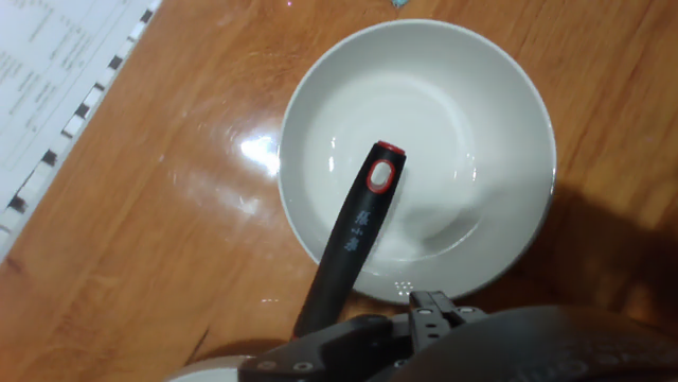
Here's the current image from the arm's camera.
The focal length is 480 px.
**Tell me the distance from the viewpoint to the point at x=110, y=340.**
Roughly 0.387 m

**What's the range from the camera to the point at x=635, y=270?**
Roughly 0.401 m

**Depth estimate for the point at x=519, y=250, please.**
Roughly 0.315 m

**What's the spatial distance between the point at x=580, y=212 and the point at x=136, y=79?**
Roughly 0.377 m

